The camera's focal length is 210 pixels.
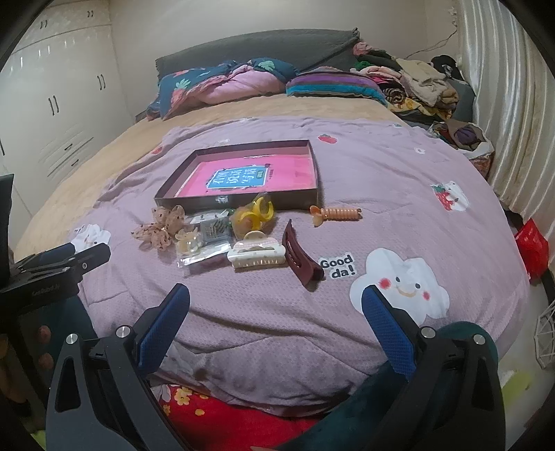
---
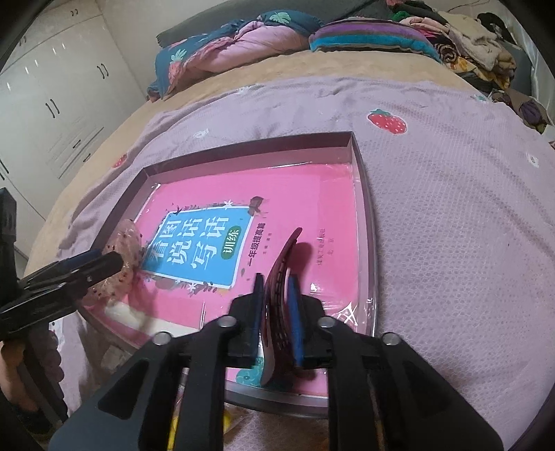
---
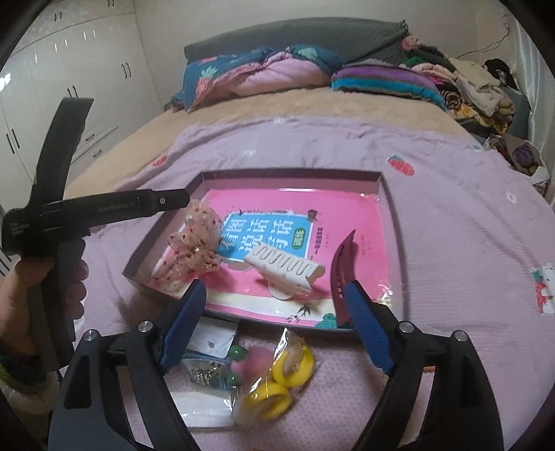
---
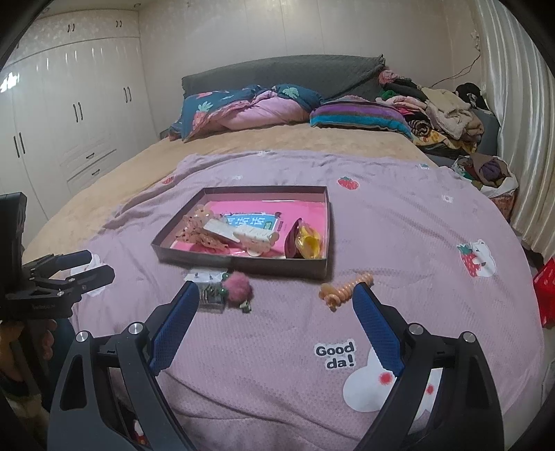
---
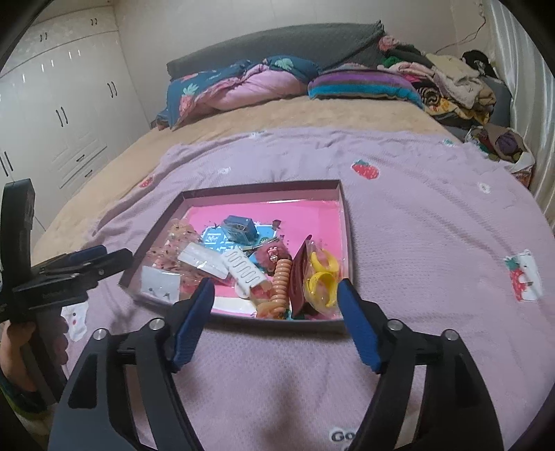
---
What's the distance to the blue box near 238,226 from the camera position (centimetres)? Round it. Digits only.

29

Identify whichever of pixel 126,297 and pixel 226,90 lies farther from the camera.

pixel 226,90

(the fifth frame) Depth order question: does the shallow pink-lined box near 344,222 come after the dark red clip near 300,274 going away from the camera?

Yes

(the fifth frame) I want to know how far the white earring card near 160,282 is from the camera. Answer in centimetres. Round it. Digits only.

24

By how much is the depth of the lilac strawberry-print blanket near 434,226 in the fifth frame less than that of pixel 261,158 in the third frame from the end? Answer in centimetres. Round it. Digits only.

16

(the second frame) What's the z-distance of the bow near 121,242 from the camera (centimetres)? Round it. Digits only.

16

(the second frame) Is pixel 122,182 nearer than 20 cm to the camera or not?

No

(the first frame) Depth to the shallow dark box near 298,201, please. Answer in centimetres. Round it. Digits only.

34

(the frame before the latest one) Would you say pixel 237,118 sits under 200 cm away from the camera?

Yes

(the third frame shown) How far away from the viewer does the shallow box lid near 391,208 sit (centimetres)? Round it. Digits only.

23

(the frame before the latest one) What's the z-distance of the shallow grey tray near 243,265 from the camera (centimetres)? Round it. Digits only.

31

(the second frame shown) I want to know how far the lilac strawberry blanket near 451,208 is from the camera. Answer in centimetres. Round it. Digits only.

14

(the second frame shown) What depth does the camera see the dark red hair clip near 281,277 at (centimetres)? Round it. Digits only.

12

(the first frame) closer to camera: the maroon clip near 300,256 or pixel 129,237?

maroon clip near 300,256

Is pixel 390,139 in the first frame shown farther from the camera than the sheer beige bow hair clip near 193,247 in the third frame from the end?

Yes

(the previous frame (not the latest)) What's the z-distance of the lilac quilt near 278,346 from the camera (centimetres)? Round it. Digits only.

22

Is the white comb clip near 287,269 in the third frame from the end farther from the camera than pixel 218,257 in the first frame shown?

No

